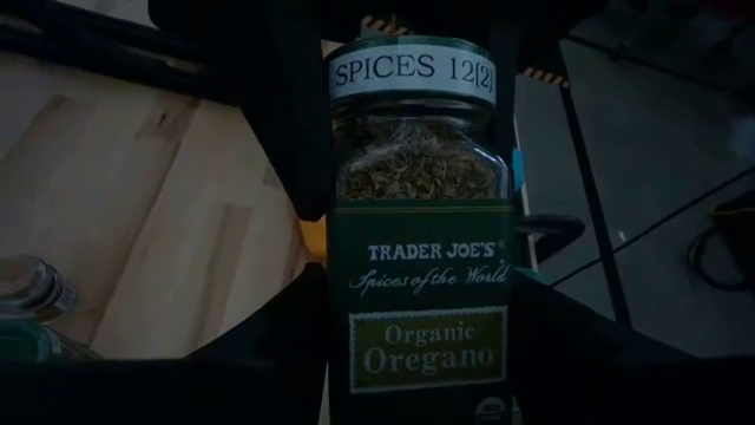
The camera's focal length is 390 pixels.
> How would the gripper need to translate, in its own coordinates, for its tips to touch the green-lidded jar at pixel x=38, y=294? Use inches. Use a full sentence.
The hand-frame displacement from the fingertips to the green-lidded jar at pixel x=38, y=294 is 10.1in to the left, 3.7in down and 5.5in forward.
> For a student exercise: find the displacement, in the gripper frame, from the fingertips to the small jar at pixel x=413, y=82. Use inches. Use a full sentence.
The three-part move needed to put the fingertips on the small jar at pixel x=413, y=82 is 0.1in to the left, 2.1in up and 0.3in back.
